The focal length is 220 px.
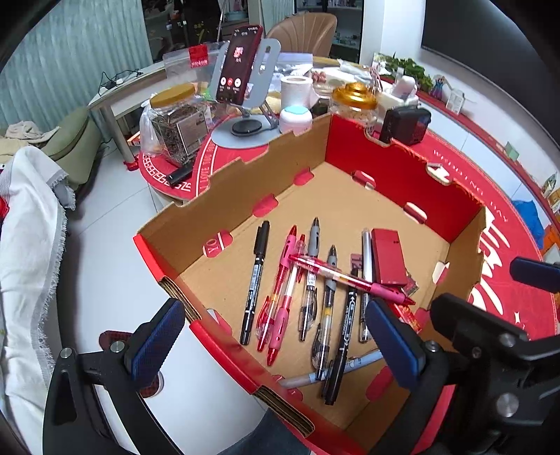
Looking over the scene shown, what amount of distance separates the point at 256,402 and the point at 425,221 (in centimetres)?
63.1

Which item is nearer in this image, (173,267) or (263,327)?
(263,327)

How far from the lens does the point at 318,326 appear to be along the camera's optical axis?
190 millimetres

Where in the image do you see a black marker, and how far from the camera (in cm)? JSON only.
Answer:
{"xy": [256, 280], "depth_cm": 21.3}

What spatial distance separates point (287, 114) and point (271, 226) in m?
0.227

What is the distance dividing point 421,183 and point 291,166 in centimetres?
17.6

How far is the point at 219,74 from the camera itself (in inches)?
12.34

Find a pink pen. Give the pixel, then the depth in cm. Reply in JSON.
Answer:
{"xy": [350, 278], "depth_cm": 19.8}

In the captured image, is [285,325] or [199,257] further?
[199,257]

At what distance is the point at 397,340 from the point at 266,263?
0.173 m

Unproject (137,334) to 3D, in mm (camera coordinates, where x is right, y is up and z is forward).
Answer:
(-56, -39, 68)

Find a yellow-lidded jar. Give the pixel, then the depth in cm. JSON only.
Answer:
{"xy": [172, 130], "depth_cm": 38.5}

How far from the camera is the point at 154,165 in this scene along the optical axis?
0.495m

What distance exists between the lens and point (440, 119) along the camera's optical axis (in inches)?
42.08

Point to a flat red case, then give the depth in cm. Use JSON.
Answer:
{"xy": [389, 261], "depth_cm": 20.4}

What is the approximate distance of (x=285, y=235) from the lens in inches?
9.92

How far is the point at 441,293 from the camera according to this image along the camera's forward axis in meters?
0.180

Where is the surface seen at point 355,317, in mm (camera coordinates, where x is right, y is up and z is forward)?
(80, -78, 192)

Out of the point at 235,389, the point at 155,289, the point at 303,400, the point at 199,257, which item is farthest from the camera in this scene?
the point at 155,289

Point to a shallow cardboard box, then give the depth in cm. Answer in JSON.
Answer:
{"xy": [385, 186], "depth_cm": 27.1}

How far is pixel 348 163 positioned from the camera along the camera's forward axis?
29.6cm

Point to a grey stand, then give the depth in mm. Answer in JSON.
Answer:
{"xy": [264, 71], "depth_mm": 263}

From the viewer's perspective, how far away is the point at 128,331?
0.598 meters
